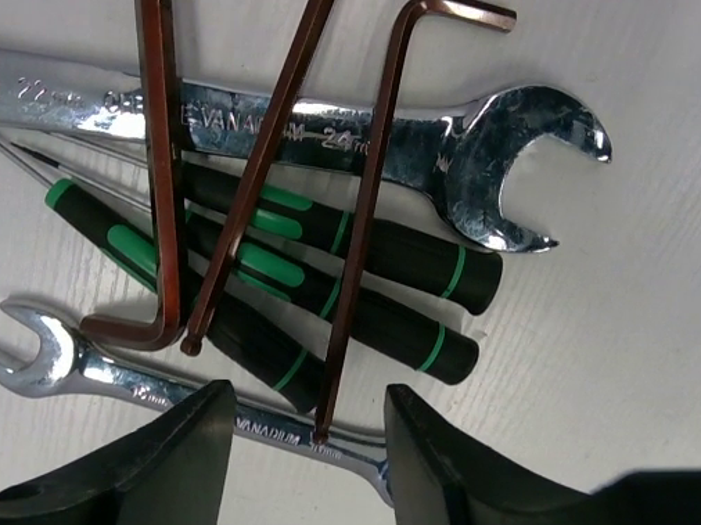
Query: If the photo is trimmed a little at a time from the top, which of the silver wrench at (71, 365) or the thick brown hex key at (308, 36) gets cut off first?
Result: the thick brown hex key
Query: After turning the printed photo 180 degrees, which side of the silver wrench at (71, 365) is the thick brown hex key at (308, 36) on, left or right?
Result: left
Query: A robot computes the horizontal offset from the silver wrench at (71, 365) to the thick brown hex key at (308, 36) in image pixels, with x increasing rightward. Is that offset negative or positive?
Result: positive
